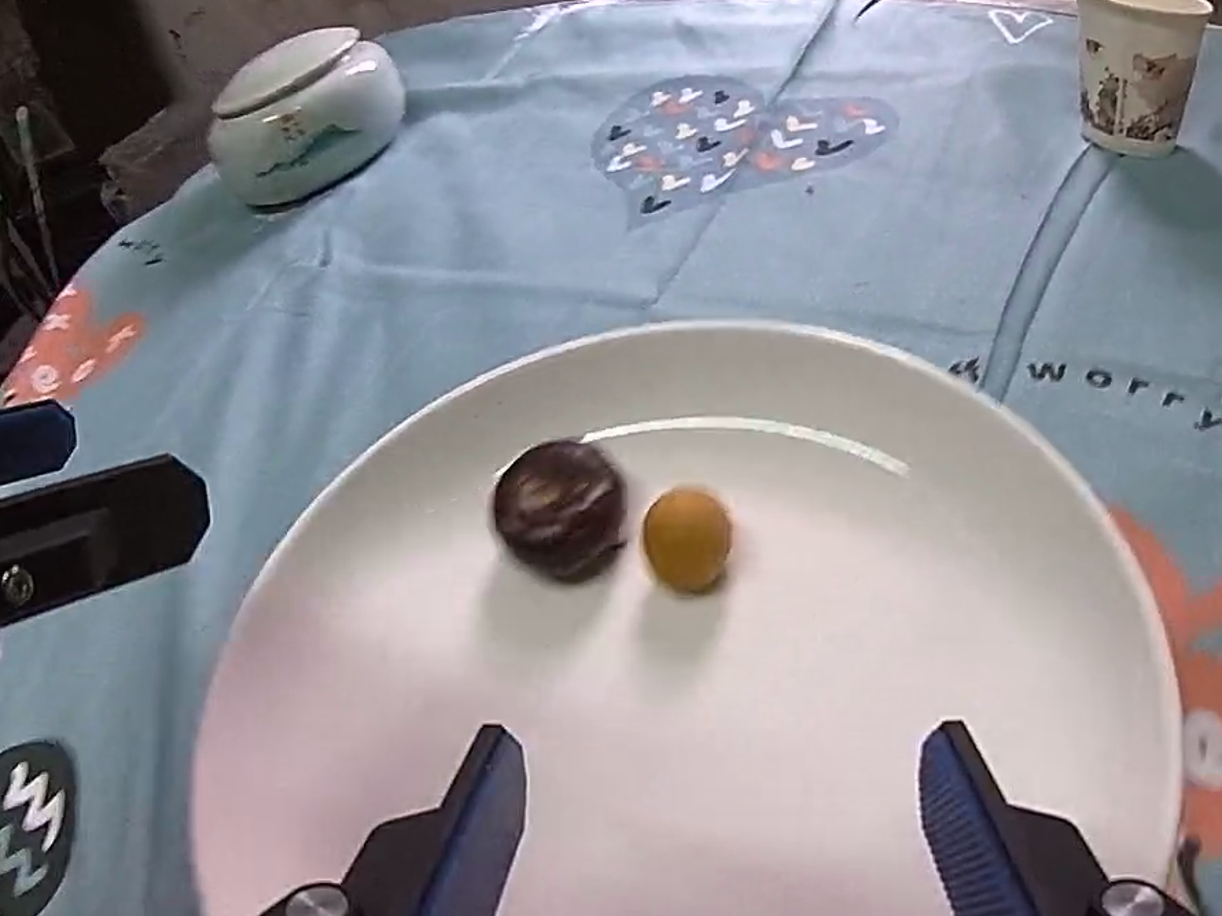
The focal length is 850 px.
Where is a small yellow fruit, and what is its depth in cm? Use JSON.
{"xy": [687, 539], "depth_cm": 22.9}
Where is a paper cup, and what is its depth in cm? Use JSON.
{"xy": [1137, 65], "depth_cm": 32.0}
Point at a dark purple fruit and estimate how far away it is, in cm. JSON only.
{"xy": [560, 511], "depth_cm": 23.6}
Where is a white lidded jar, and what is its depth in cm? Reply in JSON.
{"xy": [306, 116], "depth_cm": 42.3}
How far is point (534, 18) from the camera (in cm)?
58.4
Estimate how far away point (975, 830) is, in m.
0.093
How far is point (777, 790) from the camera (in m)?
0.203
